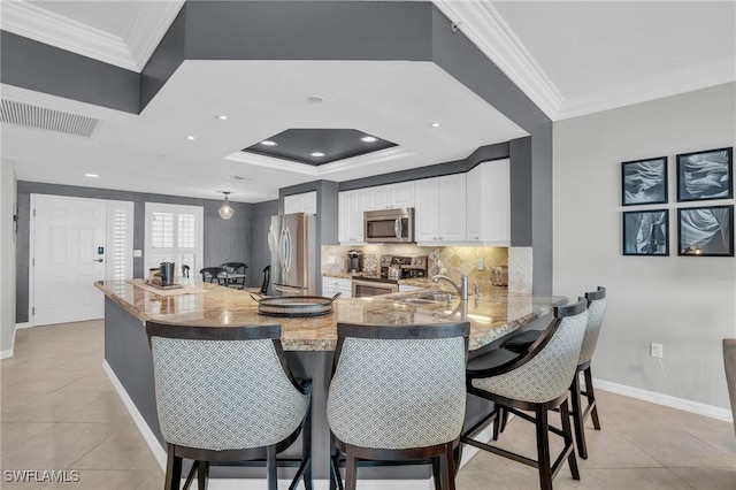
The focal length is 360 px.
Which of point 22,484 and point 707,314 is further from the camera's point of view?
point 707,314

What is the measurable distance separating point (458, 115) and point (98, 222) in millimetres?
6718

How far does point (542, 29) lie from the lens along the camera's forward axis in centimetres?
229

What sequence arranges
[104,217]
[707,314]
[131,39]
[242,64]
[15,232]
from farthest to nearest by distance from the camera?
1. [104,217]
2. [15,232]
3. [707,314]
4. [131,39]
5. [242,64]

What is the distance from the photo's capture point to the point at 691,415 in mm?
2779

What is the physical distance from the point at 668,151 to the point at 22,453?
16.9 feet

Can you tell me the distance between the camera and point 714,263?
273 cm

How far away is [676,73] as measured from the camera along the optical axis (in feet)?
9.28

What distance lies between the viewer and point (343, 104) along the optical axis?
249 centimetres

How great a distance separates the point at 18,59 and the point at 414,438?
3.02m

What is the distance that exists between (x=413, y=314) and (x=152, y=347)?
51.2 inches

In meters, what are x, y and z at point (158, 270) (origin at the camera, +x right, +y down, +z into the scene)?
(-2.17, 0.27, 3.70)

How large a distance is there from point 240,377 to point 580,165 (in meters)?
3.45

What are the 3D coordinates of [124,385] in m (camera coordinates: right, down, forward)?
(-2.08, 1.20, 3.06)

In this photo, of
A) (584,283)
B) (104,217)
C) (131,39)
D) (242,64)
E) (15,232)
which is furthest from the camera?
(104,217)

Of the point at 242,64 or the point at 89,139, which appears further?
the point at 89,139

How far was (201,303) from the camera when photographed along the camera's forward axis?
2.52 metres

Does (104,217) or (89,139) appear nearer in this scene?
(89,139)

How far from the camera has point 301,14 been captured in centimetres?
187

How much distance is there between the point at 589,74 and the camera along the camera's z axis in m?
2.89

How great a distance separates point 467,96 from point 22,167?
5.78 metres

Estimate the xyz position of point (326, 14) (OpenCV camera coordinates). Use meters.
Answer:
(-0.22, -1.20, 1.87)

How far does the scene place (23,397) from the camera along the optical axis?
10.3 feet
